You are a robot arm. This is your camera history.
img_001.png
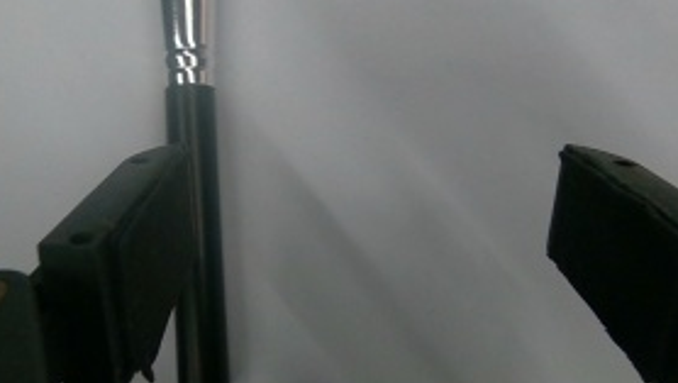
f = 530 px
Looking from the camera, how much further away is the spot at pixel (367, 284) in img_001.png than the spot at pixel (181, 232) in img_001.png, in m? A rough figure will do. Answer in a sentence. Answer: The front-to-back separation from the spot at pixel (181, 232) in img_001.png back to the spot at pixel (367, 284) in img_001.png is 0.04 m.
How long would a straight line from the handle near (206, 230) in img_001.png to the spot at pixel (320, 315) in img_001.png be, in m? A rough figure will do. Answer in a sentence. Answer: Taking depth into account, the handle near (206, 230) in img_001.png and the spot at pixel (320, 315) in img_001.png are 0.04 m apart.
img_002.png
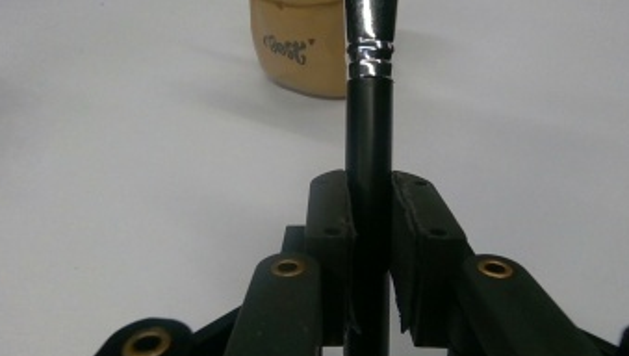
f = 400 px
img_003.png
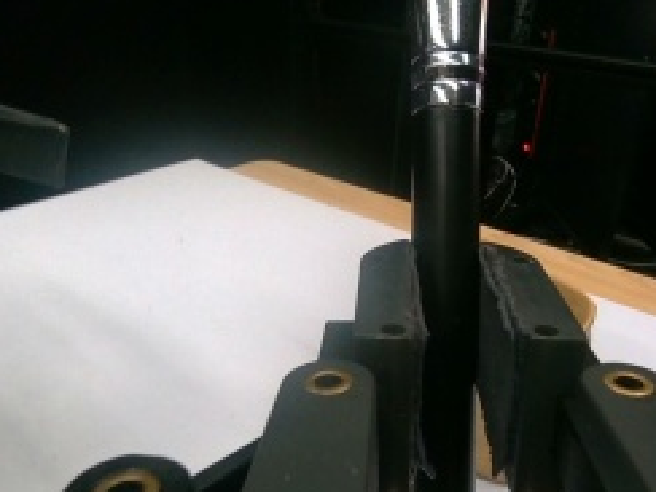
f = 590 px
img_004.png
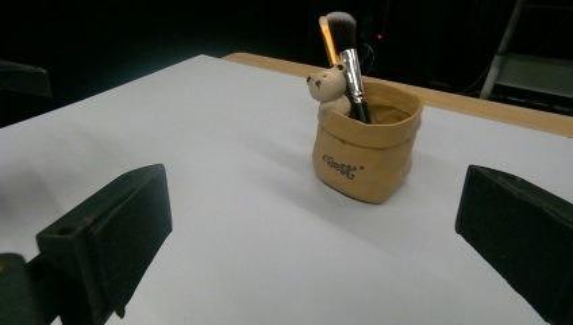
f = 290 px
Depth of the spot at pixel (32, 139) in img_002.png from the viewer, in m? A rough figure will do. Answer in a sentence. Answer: The spot at pixel (32, 139) in img_002.png is at a depth of 0.27 m.
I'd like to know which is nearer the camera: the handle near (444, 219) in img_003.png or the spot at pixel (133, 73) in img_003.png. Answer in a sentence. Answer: Comparing how far the handle near (444, 219) in img_003.png and the spot at pixel (133, 73) in img_003.png are from the camera, the nearer is the handle near (444, 219) in img_003.png.
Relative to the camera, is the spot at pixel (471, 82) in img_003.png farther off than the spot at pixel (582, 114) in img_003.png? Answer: No.
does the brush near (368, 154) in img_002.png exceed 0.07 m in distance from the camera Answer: Yes.
